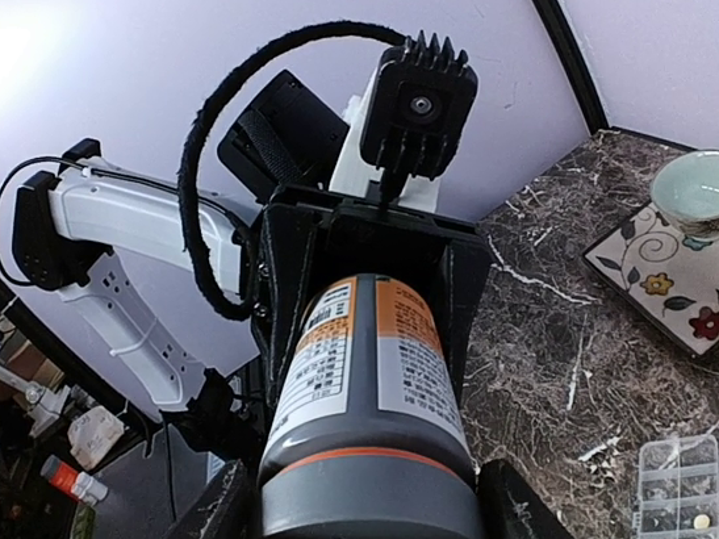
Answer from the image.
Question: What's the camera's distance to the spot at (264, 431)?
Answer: 0.584 metres

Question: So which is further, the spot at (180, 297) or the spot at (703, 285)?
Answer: the spot at (180, 297)

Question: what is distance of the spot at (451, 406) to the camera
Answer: 0.102 metres

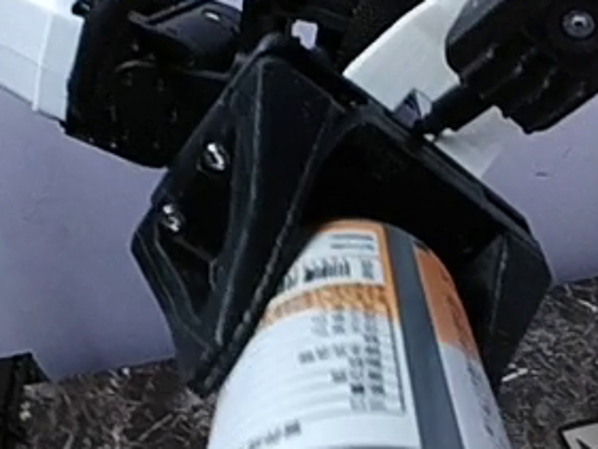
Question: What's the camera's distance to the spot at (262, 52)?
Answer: 0.185 metres

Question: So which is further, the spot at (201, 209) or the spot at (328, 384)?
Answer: the spot at (201, 209)

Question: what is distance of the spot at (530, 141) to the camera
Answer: 0.748 metres

